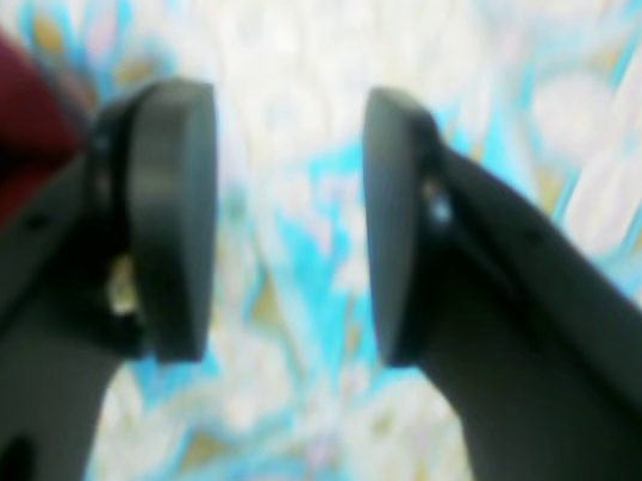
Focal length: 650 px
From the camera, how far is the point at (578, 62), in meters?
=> approximately 0.232 m
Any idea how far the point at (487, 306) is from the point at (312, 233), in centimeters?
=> approximately 13.7 cm
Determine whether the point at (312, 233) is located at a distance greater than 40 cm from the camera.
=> no
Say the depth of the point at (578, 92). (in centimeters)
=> approximately 23.3 cm
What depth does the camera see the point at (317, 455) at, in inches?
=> approximately 9.0 in
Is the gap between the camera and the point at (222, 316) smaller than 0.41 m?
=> yes
